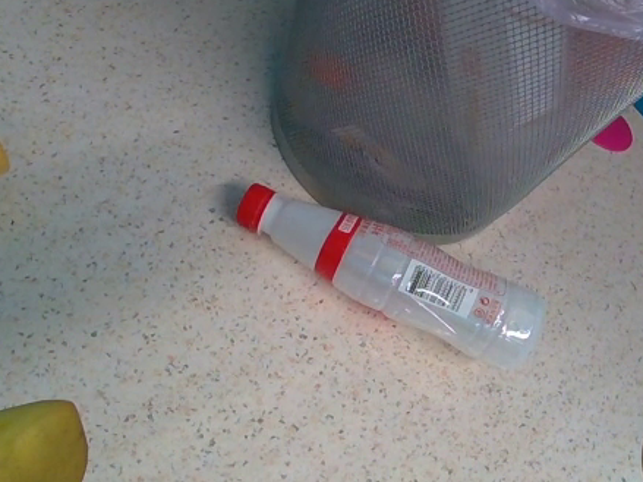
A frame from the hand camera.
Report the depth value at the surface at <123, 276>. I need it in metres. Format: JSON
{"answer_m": 0.349}
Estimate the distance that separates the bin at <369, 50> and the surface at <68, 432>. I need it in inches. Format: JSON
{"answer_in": 10.0}
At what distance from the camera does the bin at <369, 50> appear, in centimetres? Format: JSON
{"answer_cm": 30.0}
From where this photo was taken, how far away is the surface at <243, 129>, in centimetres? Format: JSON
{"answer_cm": 43.2}
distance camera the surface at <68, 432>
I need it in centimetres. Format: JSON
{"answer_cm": 9.3}
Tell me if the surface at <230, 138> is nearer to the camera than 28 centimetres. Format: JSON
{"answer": false}
